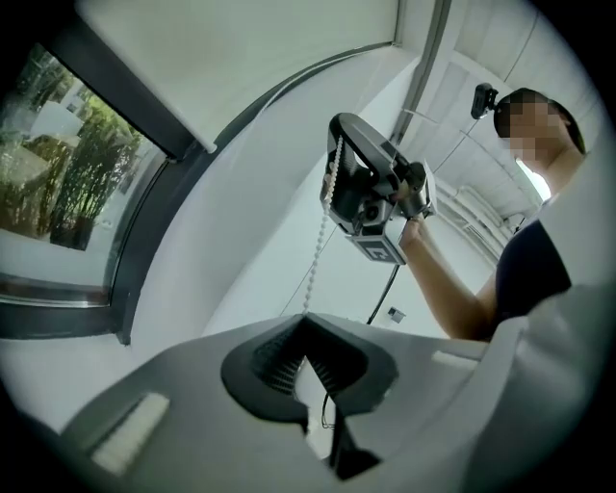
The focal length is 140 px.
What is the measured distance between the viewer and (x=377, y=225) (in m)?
0.144

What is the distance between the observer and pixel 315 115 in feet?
0.855

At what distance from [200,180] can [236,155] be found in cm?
10.0

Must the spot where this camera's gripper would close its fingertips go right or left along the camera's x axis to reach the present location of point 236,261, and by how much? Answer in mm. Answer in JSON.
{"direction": "left", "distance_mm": 115}

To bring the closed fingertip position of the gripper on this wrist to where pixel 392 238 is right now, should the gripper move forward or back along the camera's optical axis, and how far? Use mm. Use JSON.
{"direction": "forward", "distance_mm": 28}

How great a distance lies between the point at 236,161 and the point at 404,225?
32.2cm

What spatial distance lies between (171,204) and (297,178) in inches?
11.02

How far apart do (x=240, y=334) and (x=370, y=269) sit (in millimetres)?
1770

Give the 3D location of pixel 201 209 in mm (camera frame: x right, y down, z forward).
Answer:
(-206, -69, 255)

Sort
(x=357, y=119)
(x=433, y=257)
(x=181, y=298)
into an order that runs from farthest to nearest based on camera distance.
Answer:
(x=181, y=298), (x=433, y=257), (x=357, y=119)

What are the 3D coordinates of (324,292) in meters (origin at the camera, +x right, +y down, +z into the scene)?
(0.243, 0.564, 1.622)

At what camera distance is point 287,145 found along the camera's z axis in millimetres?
250

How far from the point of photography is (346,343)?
6.4 cm

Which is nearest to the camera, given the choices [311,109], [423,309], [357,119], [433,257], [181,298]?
[357,119]

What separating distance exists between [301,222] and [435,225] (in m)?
2.223

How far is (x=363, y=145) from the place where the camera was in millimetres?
129

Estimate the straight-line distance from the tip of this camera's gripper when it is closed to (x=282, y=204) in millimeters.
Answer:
167

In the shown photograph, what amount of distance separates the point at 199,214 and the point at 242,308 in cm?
23.6

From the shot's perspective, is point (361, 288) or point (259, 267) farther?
point (361, 288)

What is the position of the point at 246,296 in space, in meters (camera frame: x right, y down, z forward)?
(-0.128, 0.119, 0.306)

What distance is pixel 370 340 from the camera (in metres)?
0.062

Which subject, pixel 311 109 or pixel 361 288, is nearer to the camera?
pixel 311 109

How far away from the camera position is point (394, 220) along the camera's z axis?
0.459 ft

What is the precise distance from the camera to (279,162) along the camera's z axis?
0.243 m

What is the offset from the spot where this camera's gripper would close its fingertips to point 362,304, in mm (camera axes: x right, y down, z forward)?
(671, 658, 1436)

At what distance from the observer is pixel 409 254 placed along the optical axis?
17.1 cm

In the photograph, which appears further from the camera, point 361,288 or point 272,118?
point 361,288
